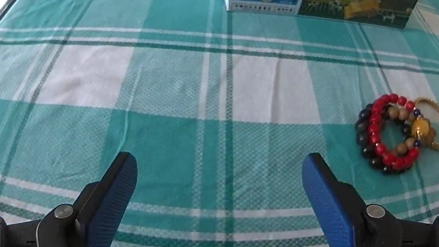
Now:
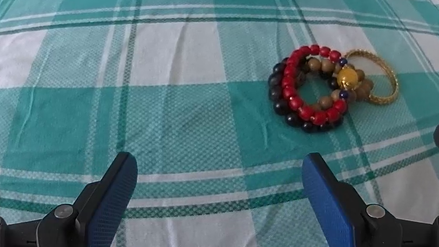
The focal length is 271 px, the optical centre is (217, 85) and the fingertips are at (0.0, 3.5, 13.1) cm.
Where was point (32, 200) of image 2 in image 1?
[132, 231]
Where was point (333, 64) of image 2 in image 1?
[408, 112]
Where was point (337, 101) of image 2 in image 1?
[412, 149]
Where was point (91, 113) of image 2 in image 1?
[196, 146]
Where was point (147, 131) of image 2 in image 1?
[253, 168]
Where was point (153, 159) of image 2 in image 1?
[261, 195]
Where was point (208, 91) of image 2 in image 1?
[305, 131]
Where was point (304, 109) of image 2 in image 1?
[387, 154]
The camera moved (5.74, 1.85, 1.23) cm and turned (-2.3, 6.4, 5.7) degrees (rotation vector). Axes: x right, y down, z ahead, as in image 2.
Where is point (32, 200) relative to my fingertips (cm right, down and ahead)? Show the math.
Match in image 1: (132, 231)
Lens distortion: too large to triangulate
Depth ~ 13.0 cm
Right of the camera ~ -11.7 cm
Down from the camera ~ 7.3 cm
From the fingertips = (right, down, depth) - fingertips = (-11.7, 7.3, 13.0) - (0.0, 3.5, 13.1) = (-11.7, 3.8, -0.1) cm
Would closing now pinch that exact spot? no
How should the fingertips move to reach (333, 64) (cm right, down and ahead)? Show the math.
Match in image 1: (408, 112)
Lens distortion: too large to triangulate
Depth ~ 21.0 cm
Right of the camera ~ 9.6 cm
Down from the camera ~ -1.8 cm
From the fingertips = (right, down, depth) - fingertips = (9.6, -1.8, 21.0) - (0.0, 3.5, 13.1) = (9.6, -5.3, 7.9) cm
Would closing now pinch that exact spot? no
